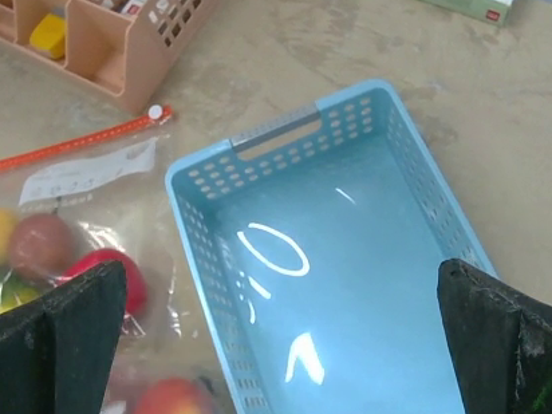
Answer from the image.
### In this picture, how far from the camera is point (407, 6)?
56.9 cm

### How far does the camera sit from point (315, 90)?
55.3 cm

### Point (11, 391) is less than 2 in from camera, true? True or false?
False

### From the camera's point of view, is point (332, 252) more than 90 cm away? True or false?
False

